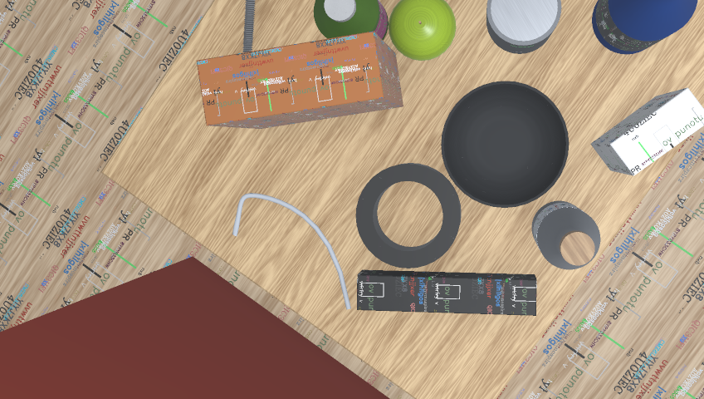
(1) Where along the depth axis is the box located at (300, 82), counting from the camera? In mm, please. Use a full sentence.
Solution: The distance between the lens and the box located at (300, 82) is 947 millimetres.
(2) From this vantage point, how far off is the bowl located at (505, 144)? In mm, please. Use a full sentence.
Solution: The estimated depth of the bowl located at (505, 144) from the camera is 1158 millimetres.
(3) Can you tell if the bottle located at (565, 235) is closer to the camera than the surface at (513, 299)? Answer yes or no.
Solution: yes
(4) 600 millimetres — is the surface at (424, 26) closer than that to the camera? Answer yes or no.
Solution: no
(5) What's the camera's distance to the surface at (535, 353)? In mm, please. Use a full sentence.
Solution: The camera's distance to the surface at (535, 353) comes out to 2095 millimetres.
(6) Let me know the depth of the surface at (346, 40). In mm, please. Use a full sentence.
Solution: The surface at (346, 40) appears at a camera distance of 940 millimetres.
